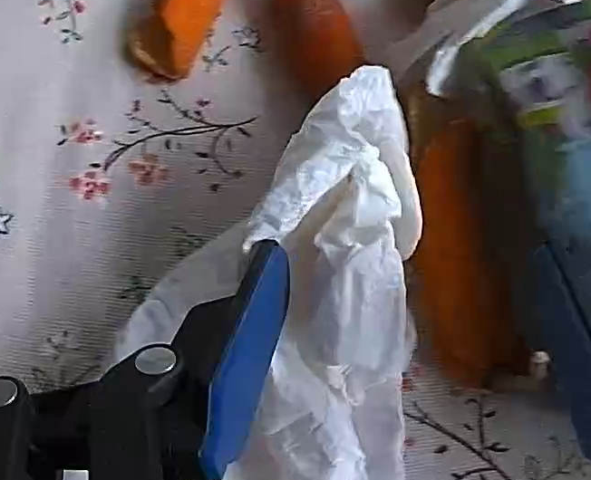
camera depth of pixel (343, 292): 11.9 centimeters
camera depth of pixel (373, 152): 13.0 centimeters
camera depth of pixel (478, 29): 14.4 centimeters
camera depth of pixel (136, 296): 14.5 centimeters
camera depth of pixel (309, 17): 17.0 centimeters
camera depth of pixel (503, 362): 14.2 centimeters
